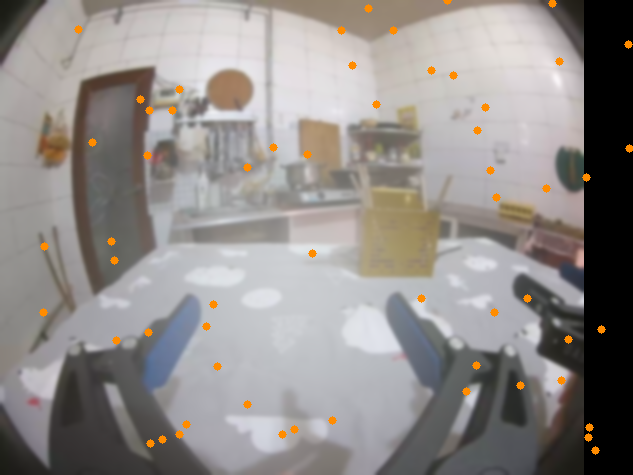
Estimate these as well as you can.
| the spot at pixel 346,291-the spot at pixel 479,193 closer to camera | spot at pixel 346,291 |
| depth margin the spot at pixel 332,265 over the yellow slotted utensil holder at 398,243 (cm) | 8.0 |
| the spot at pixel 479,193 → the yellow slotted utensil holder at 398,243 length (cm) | 174.0 |
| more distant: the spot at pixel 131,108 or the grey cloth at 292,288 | spot at pixel 131,108 |
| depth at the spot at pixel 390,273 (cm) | 39.8 |
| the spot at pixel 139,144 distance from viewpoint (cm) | 122.6 |
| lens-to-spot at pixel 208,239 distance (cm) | 113.2 |
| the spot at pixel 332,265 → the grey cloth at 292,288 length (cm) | 12.9 |
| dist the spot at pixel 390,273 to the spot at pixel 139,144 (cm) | 165.1 |
